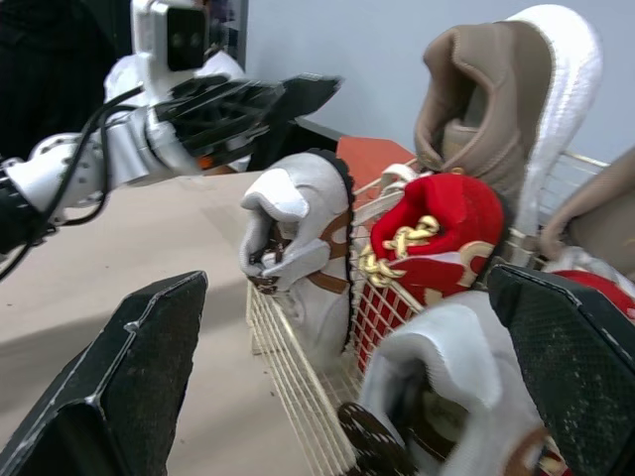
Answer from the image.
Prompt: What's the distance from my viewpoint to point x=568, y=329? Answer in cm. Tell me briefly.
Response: The camera sees point x=568, y=329 at a depth of 7.3 cm.

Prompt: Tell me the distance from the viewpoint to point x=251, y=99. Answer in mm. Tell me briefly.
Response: Point x=251, y=99 is at a depth of 247 mm.

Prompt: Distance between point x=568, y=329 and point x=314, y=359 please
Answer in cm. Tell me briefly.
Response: In the real scene, point x=568, y=329 and point x=314, y=359 are separated by 24.6 cm, point to point.

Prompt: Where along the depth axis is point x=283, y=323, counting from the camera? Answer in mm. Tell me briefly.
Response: The distance from the camera to point x=283, y=323 is 284 mm.

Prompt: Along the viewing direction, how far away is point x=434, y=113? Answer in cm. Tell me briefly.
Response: In this image, the depth of point x=434, y=113 is roughly 29.0 cm.

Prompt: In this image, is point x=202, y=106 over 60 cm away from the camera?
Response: no

